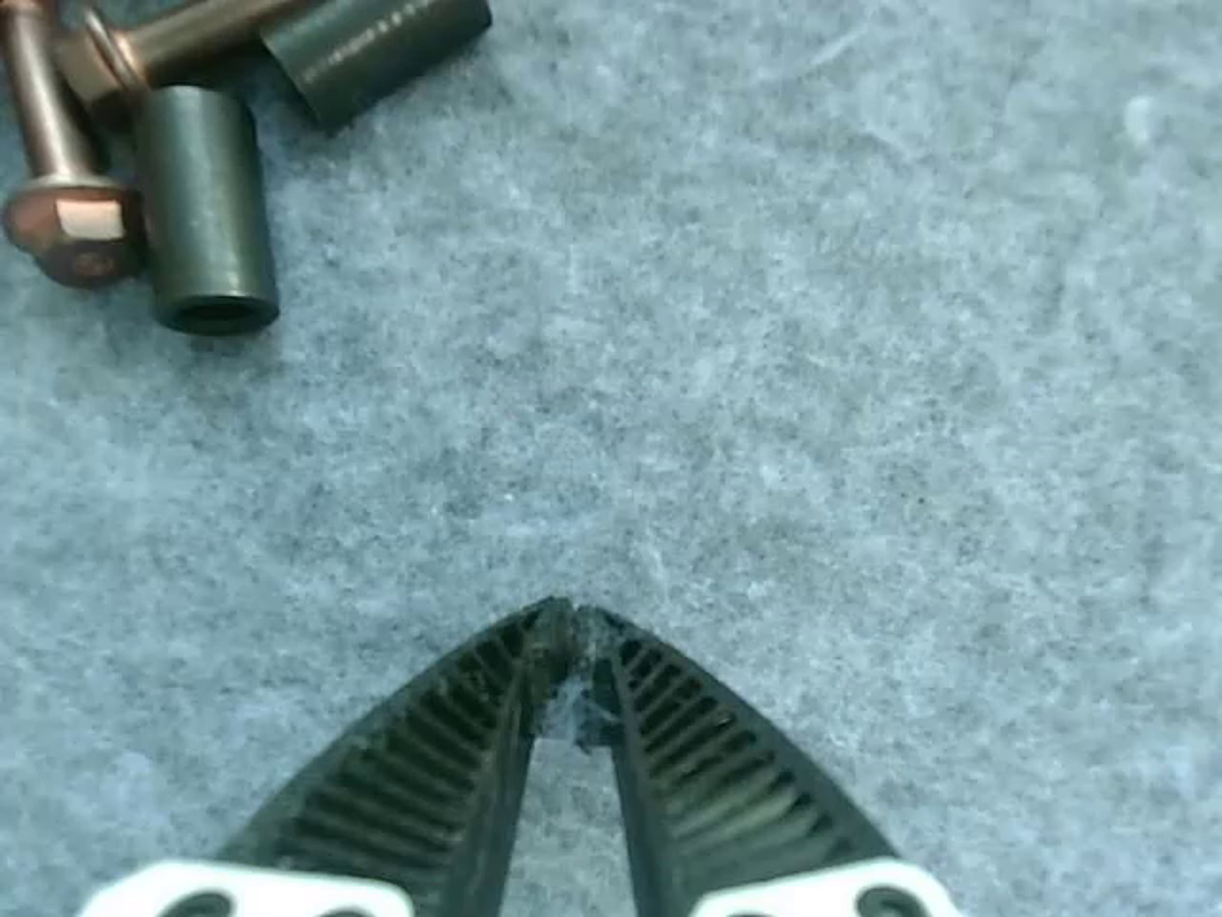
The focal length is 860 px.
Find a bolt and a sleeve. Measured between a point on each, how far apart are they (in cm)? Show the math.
Bolt: at (52, 176), depth ≈ 13.0 cm
Sleeve: at (207, 209), depth ≈ 13.2 cm
Difference in the image plane ≈ 2.3 cm
Depth difference = 13.2 − 13.0 = 0.2 cm
Distance = √(difference in the image plane² + depth difference²) = √(2.3² + 0.2²) = 2.3 cm
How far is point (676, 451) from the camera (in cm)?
14.1
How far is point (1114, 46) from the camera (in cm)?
15.3
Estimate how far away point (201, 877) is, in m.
0.071
